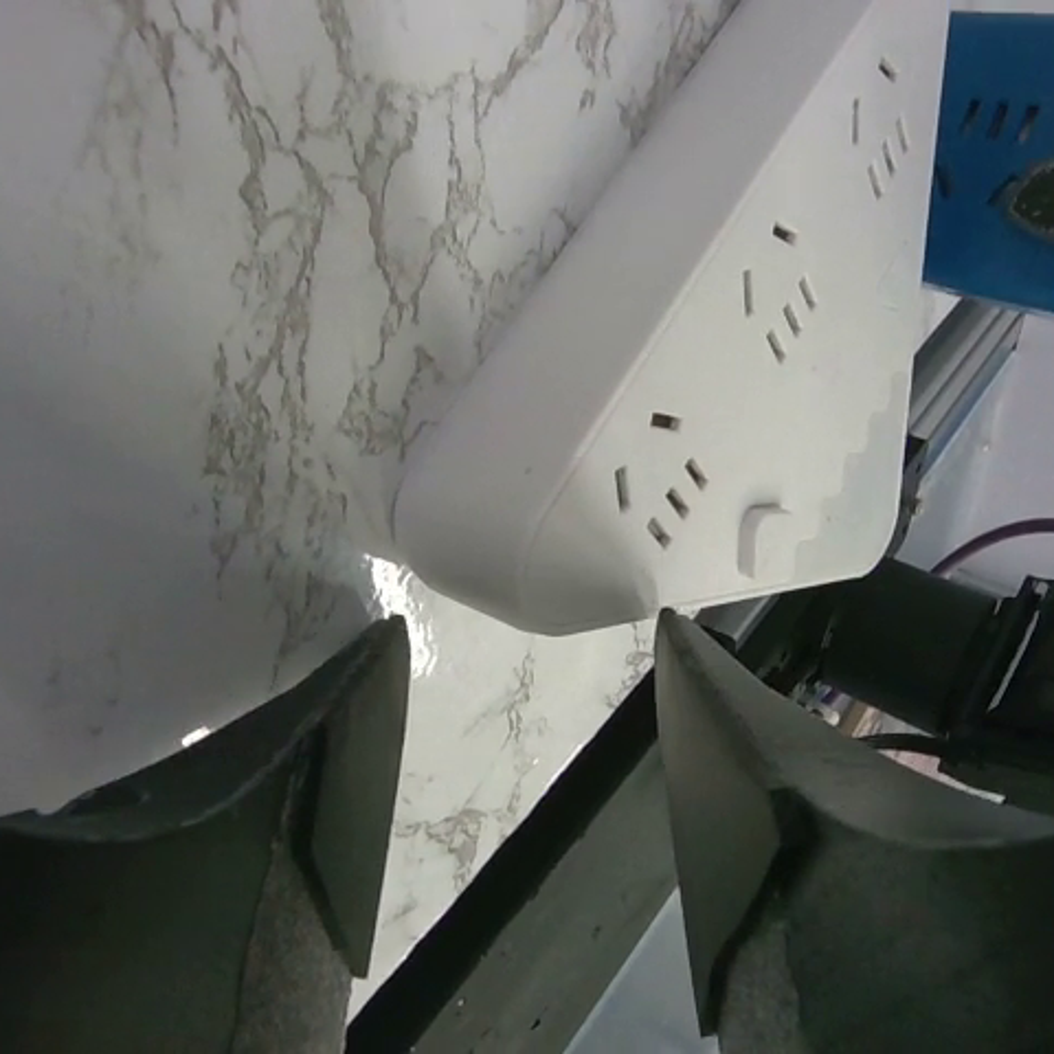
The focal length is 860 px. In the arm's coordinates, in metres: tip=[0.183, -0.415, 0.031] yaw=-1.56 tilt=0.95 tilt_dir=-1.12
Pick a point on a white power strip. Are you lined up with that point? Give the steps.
White power strip: at (679, 433)
Going straight down, the gripper lands at: (434, 592)
Offset right in the image ≈ 0.025 m
Offset up in the image ≈ 0.033 m
Image right, in the arm's axes = (cos(yaw), sin(yaw)) = (cos(-1.56), sin(-1.56)) = (0.011, -1.000)
Image up, in the arm's axes = (-sin(yaw), cos(yaw)) = (1.000, 0.011)
Move = offset right × image right + offset up × image up = 0.025 × (0.011, -1.000) + 0.033 × (1.000, 0.011) = (0.033, -0.025) m
Goal = tip + move = (0.183, -0.415) + (0.033, -0.025) = (0.216, -0.440) m
Length of the move = √(0.033² + (-0.025)²) = 0.041 m
Lined up (within 0.02 m)? 0.041 ≥ 0.02, so no
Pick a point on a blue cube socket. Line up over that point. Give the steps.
Blue cube socket: at (1039, 86)
Going straight down, the gripper lands at: (434, 592)
Offset right in the image ≈ 0.136 m
Offset up in the image ≈ 0.082 m
Image right, in the arm's axes = (cos(yaw), sin(yaw)) = (cos(-1.56), sin(-1.56)) = (0.011, -1.000)
Image up, in the arm's axes = (-sin(yaw), cos(yaw)) = (1.000, 0.011)
Move = offset right × image right + offset up × image up = 0.136 × (0.011, -1.000) + 0.082 × (1.000, 0.011) = (0.083, -0.135) m
Goal = tip + move = (0.183, -0.415) + (0.083, -0.135) = (0.266, -0.550) m
Length of the move = √(0.083² + (-0.135)²) = 0.158 m
Lined up to begin with (within 0.02 m)? 0.158 ≥ 0.02, so no
